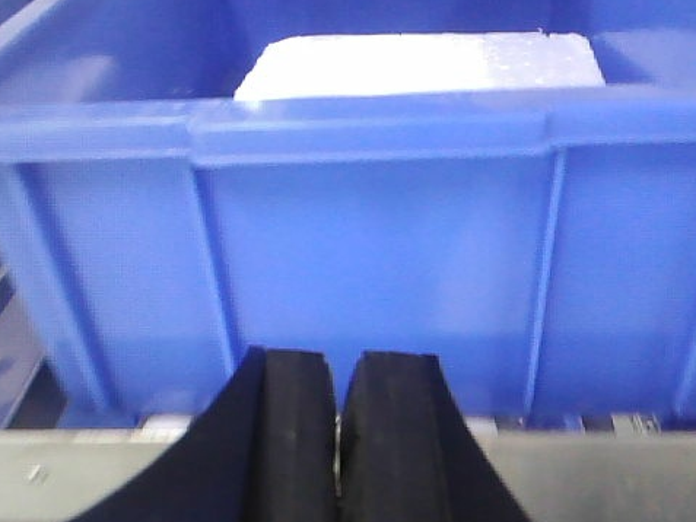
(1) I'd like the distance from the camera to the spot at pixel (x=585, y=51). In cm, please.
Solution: 50.9cm
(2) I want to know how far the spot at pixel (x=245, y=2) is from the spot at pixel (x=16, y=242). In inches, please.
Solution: 16.8in
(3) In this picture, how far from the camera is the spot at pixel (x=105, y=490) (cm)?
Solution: 35.1cm
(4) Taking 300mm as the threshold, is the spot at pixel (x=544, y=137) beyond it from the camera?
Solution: no
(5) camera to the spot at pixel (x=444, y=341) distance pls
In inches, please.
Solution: 12.8in
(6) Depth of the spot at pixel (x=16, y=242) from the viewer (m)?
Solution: 0.297m
